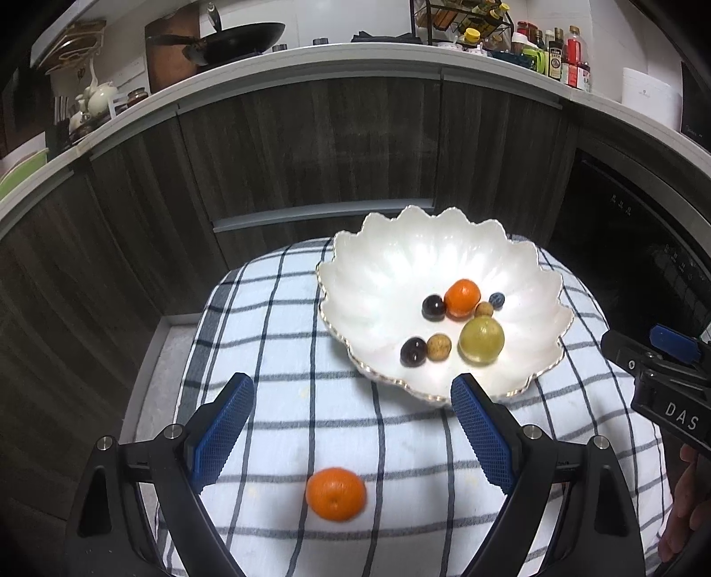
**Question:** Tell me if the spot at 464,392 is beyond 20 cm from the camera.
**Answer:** no

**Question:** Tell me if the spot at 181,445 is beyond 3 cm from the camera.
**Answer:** yes

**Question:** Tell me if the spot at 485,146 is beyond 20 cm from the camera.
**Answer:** yes

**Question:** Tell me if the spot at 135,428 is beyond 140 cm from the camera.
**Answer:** no

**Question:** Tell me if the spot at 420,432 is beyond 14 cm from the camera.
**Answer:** yes

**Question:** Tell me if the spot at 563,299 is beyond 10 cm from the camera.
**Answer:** yes

